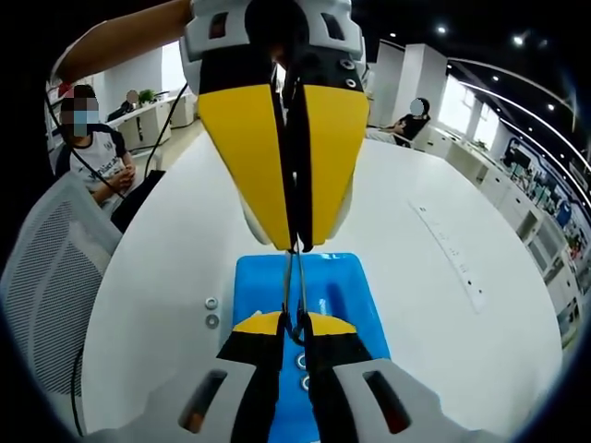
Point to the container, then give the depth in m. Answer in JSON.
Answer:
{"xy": [337, 278], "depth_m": 0.214}

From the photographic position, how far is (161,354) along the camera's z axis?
0.132m

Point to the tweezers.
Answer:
(291, 278)

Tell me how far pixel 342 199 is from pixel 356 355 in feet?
0.200

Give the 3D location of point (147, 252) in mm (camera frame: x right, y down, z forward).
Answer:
(-220, 39, 224)

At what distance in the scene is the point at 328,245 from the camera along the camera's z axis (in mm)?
277

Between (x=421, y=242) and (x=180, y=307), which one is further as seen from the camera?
(x=421, y=242)

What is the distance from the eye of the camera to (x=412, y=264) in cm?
26.3

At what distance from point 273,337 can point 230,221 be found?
23.9 centimetres

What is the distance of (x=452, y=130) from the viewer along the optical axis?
3.254 metres

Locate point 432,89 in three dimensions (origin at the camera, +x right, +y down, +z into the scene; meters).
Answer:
(2.861, -2.898, 2.607)

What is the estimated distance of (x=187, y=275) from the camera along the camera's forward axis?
0.212 m

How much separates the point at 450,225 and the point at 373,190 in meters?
0.208

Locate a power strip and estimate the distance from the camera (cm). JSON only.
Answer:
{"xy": [448, 244], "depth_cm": 30.4}

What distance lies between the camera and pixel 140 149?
2.461m

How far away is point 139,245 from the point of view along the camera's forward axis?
23.0 centimetres

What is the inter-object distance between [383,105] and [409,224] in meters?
4.496

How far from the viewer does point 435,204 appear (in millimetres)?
411

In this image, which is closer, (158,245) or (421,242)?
(158,245)

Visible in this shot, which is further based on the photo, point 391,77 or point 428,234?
point 391,77
